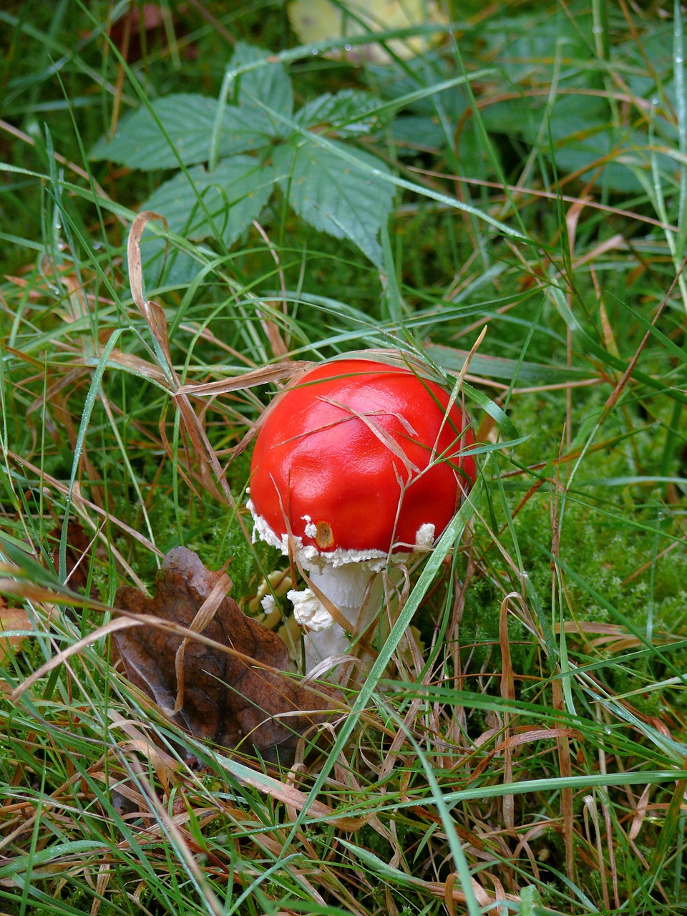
spatial distance the brown curled leaf edge at (217,673) to the dry brown grass blade at (166,353) - 9.6 centimeters.
real length of the serrated green leaf at (182,134) - 6.9 centimeters.
physical length of the fly agaric mushroom at (356,480) - 8.4 centimeters.
width across the fly agaric mushroom at (356,480) - 5.6 centimeters.
the white mushroom stem est. width - 2.4 centimeters.
width across the brown curled leaf edge - 3.7 centimeters.
